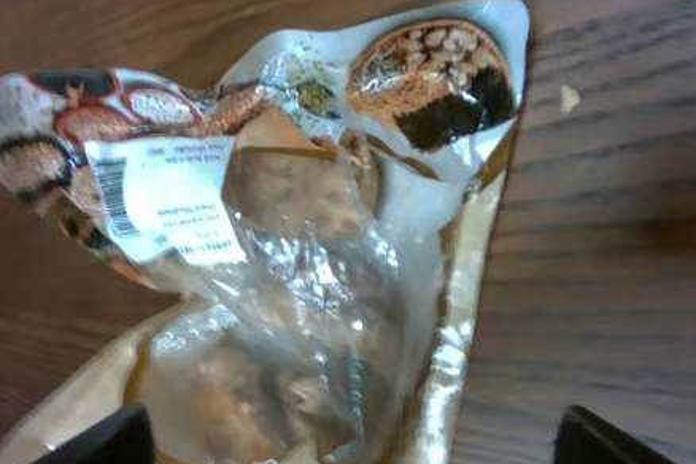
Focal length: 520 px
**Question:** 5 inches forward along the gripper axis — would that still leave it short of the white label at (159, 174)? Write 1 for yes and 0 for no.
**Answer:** 0

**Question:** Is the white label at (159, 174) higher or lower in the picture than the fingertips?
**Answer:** higher

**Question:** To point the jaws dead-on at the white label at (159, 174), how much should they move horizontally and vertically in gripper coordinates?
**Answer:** left by 5 centimeters, then up by 3 centimeters

